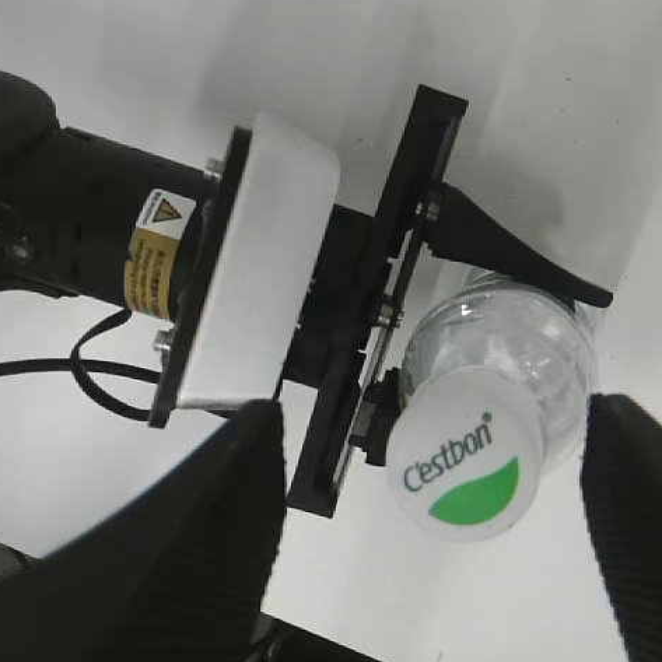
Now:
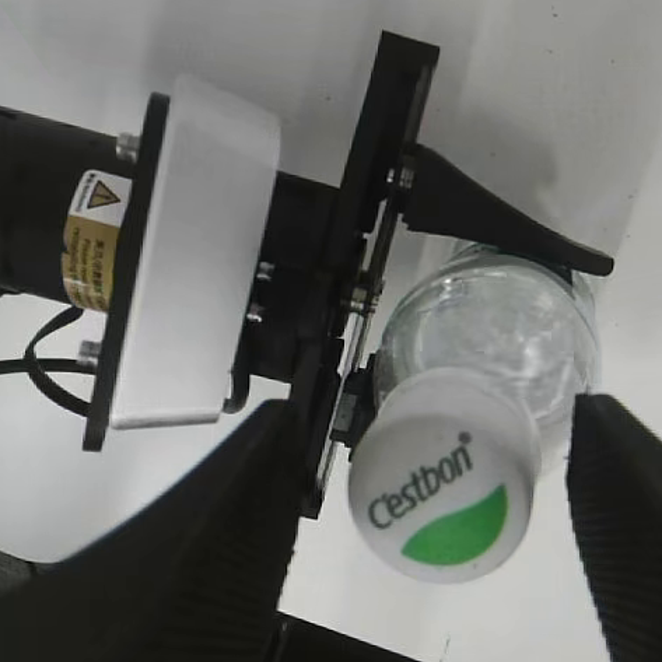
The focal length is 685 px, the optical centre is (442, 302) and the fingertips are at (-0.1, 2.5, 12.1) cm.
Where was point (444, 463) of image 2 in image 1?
[468, 437]
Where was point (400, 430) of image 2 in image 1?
[432, 410]
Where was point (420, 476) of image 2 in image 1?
[448, 448]
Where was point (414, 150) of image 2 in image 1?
[441, 188]
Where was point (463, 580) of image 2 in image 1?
[478, 539]
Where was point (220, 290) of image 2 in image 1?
[281, 293]
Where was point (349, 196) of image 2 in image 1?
[382, 224]
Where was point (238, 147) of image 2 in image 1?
[306, 175]
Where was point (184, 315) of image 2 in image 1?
[249, 313]
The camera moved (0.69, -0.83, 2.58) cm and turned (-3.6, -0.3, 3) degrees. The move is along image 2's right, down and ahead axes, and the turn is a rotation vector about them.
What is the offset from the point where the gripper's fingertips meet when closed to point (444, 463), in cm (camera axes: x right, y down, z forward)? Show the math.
Same point in image 1: (468, 437)
Lens distortion: small
Without the rotation = (468, 437) rotated by (3.6, 0.3, -3) degrees = (477, 391)
Parallax in y = 391 - 463 = -72 px
Pixels from centre = 391 - 302 = 89 px
Depth = (focal length * move down - pixels from centre * move ahead) / parallax = (685 * (-0.83) - 89 * 2.58) / (-72) = (-568.55 - 229.62) / (-72) = -798.17 / (-72) = 11.1 cm
Right of the camera = (x - centre x) * depth / focal length = (444 - 442) * 11.1 / 685 = 0.0 cm
Down from the camera = (y - centre y) * depth / focal length = (463 - 302) * 11.1 / 685 = 2.6 cm
From the fingertips = (right, down, depth) - fingertips = (0.0, 2.6, 11.1) - (-0.1, 2.5, 12.1) = (0.1, 0.1, -1.0) cm
Would closing now pinch that exact spot? yes
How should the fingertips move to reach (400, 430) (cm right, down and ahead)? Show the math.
Same point in image 1: (432, 410)
Lens distortion: small
Without the rotation = (432, 410) rotated by (3.6, 0.3, -3) degrees = (440, 367)
Parallax in y = 367 - 430 = -63 px
Pixels from centre = 367 - 302 = 65 px
Depth = (focal length * move down - pixels from centre * move ahead) / parallax = (685 * (-0.83) - 65 * 2.58) / (-63) = (-568.55 - 167.7) / (-63) = -736.25 / (-63) = 11.7 cm
Right of the camera = (x - centre x) * depth / focal length = (400 - 442) * 11.7 / 685 = -0.7 cm
Down from the camera = (y - centre y) * depth / focal length = (430 - 302) * 11.7 / 685 = 2.2 cm
From the fingertips = (right, down, depth) - fingertips = (-0.7, 2.2, 11.7) - (-0.1, 2.5, 12.1) = (-0.6, -0.3, -0.4) cm
Would closing now pinch that exact spot? yes
